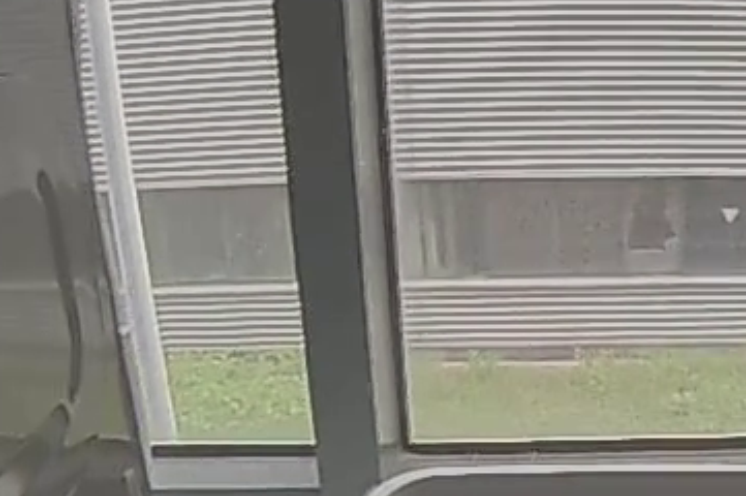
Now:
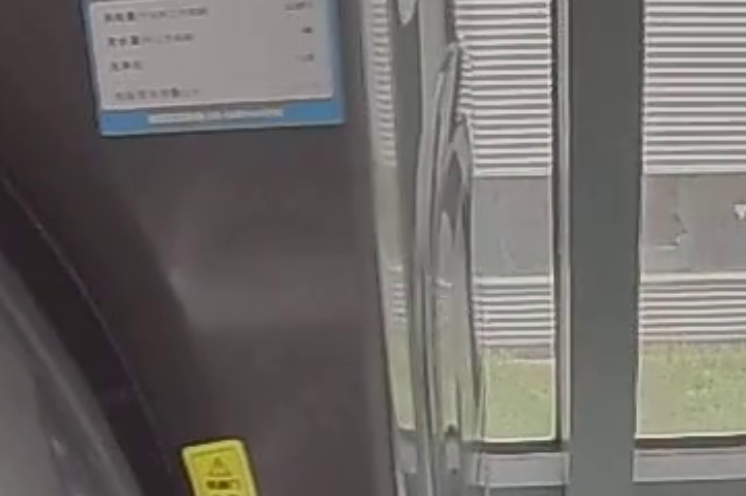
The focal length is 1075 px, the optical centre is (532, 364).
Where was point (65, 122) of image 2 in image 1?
out of view
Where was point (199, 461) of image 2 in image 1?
out of view
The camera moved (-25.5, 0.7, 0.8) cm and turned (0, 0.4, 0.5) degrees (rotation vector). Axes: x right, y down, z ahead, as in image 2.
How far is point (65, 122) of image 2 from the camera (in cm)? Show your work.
Same point in image 1: out of view, so can't triangulate
Depth by eye ≈ 27.0 cm
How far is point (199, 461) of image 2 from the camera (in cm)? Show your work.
Same point in image 1: out of view, so can't triangulate
Depth by eye ≈ 31.4 cm
